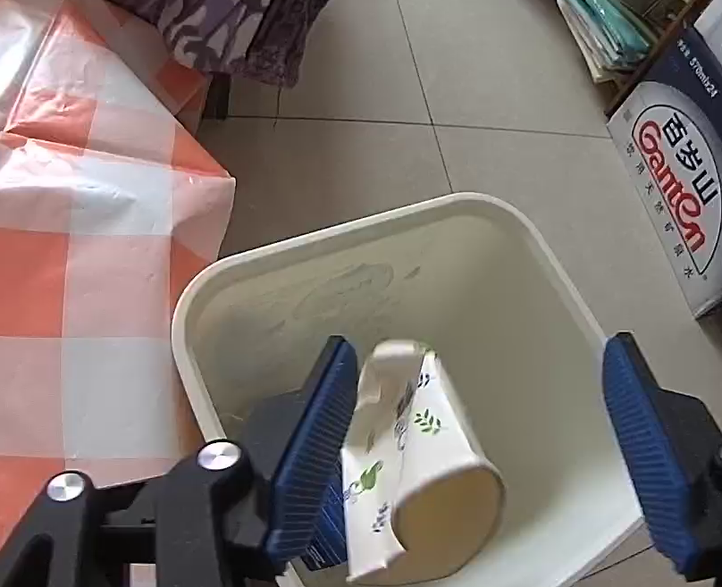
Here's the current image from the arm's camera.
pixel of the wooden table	Wooden table not found.
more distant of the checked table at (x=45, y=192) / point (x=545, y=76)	Point (x=545, y=76).
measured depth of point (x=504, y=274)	36 cm.
